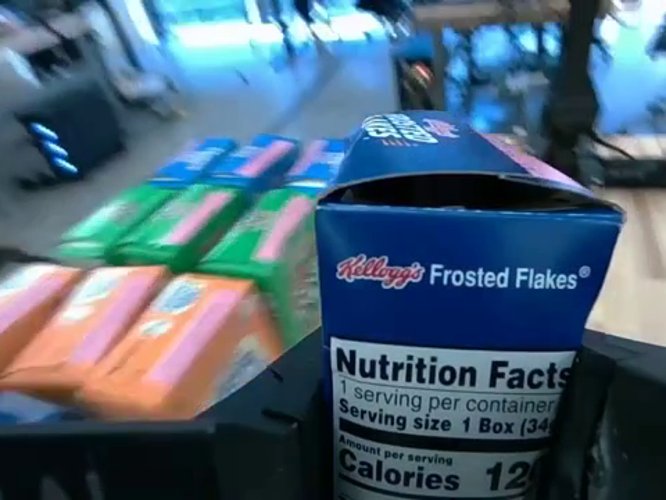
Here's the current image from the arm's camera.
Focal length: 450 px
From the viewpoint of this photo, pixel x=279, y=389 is 68 mm away.
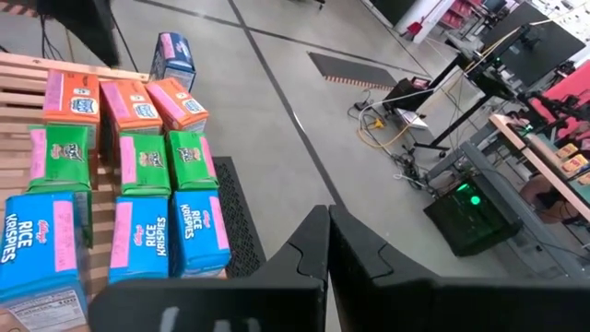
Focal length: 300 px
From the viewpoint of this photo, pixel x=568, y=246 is 2281 mm away.
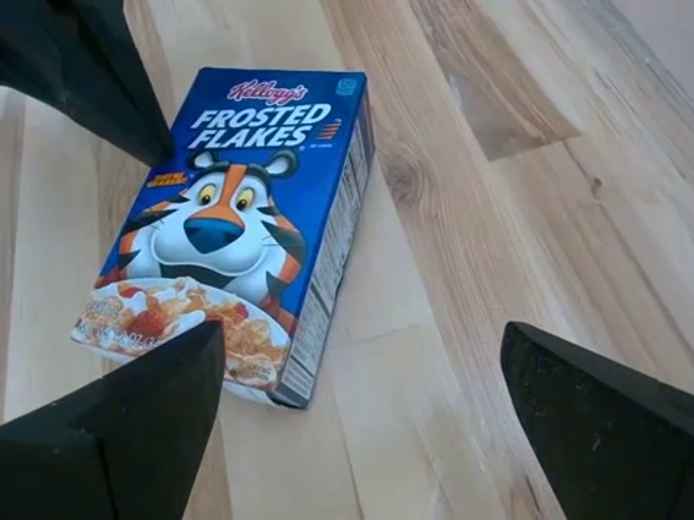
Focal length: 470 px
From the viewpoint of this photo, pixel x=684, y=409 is 68 mm away.
